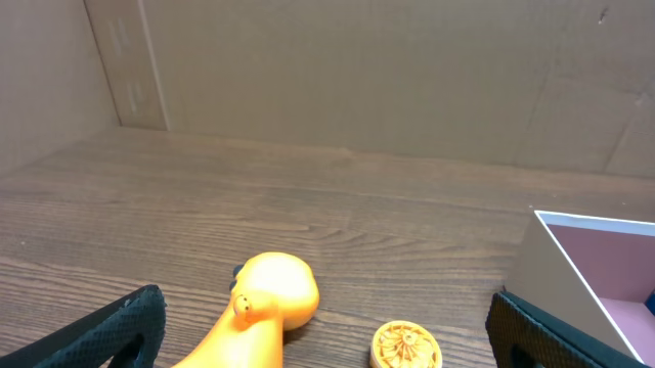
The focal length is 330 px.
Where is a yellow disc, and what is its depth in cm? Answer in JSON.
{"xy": [403, 346], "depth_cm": 24.8}
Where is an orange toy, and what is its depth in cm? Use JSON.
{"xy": [273, 297], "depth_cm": 23.4}
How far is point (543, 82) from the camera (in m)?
0.513
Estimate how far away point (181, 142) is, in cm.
62.4
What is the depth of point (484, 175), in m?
0.551
